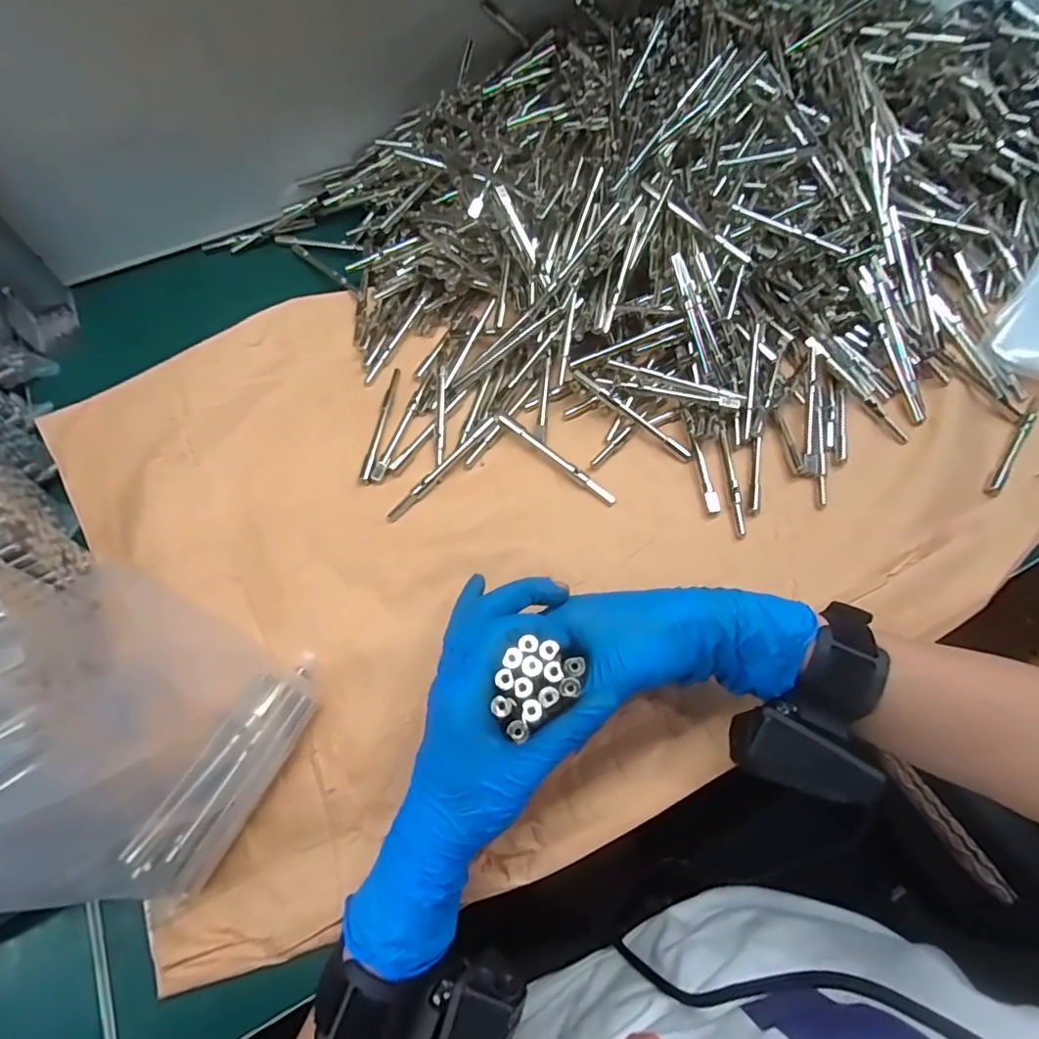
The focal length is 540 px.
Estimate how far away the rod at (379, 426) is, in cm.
44.5
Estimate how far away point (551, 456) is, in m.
0.418
